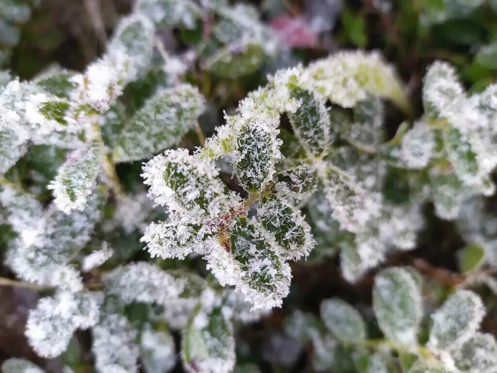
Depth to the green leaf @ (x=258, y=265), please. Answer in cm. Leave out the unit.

14.3

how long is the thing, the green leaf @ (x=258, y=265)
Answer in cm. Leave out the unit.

1.8

